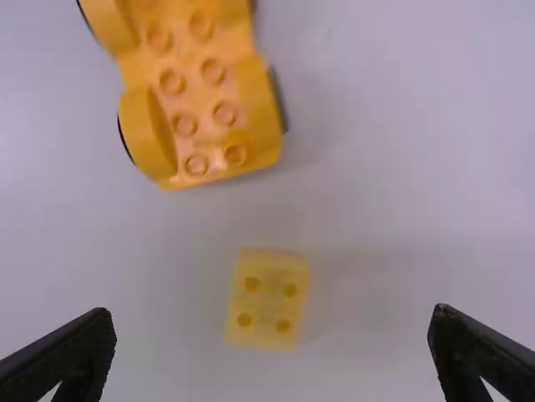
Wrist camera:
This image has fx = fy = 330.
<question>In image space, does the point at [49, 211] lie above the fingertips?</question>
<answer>Yes</answer>
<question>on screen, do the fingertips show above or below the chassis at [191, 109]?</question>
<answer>Below</answer>
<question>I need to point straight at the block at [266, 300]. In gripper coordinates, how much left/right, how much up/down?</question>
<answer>0.002 meters left, 0.028 meters down</answer>
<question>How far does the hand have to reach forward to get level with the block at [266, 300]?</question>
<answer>0.041 meters</answer>
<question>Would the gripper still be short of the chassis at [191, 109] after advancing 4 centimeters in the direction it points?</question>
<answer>Yes</answer>
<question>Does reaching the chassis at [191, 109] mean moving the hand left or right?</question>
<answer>Left</answer>
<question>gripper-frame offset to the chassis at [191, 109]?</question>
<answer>0.030 meters left, 0.051 meters up, 0.057 meters forward</answer>
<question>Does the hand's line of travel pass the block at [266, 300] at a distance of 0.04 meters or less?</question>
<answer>Yes</answer>
